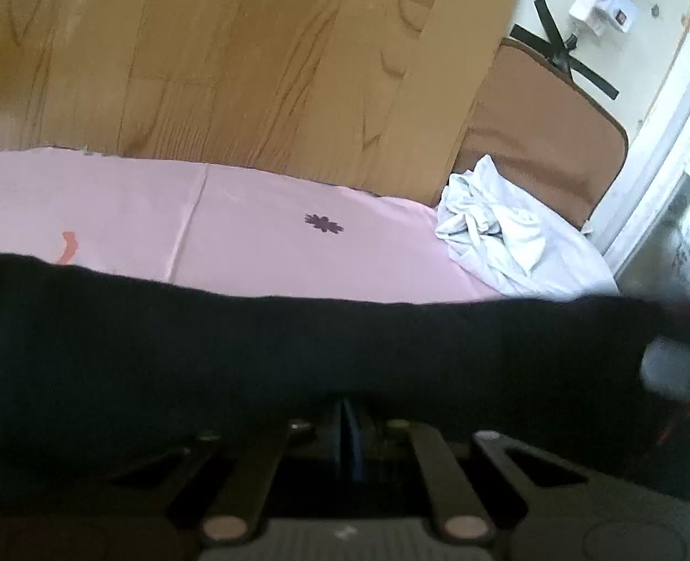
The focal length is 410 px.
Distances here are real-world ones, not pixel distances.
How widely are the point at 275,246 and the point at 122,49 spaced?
241 millimetres

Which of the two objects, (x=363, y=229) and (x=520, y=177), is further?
(x=520, y=177)

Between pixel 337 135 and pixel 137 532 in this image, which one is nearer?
pixel 137 532

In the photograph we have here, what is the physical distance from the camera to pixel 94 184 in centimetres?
28.1

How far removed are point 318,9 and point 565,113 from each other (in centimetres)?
33.7

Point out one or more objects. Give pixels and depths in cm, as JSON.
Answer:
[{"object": "pink sheet", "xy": [237, 213], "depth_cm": 31.5}, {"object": "brown cushion", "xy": [544, 142], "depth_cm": 46.6}, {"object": "crumpled white garment", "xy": [489, 230], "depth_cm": 38.6}, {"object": "wall socket", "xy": [604, 10], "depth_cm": 32.0}, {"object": "wooden headboard", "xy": [171, 43], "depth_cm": 30.2}]

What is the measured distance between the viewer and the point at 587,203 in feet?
1.874

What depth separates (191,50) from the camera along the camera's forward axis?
1.024 ft

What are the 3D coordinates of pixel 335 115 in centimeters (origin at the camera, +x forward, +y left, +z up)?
(38.9, 1.0, 16.6)

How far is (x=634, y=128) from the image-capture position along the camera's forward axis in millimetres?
509

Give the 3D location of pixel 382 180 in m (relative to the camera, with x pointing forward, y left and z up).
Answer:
(0.443, -0.041, 0.111)

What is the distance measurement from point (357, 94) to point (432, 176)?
0.432 ft

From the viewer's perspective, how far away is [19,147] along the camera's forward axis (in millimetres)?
293

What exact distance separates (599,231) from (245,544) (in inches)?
28.80

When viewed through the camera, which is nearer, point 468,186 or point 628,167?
point 468,186

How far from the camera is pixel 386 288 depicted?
302mm

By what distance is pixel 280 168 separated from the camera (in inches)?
16.10

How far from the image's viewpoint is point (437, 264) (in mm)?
366
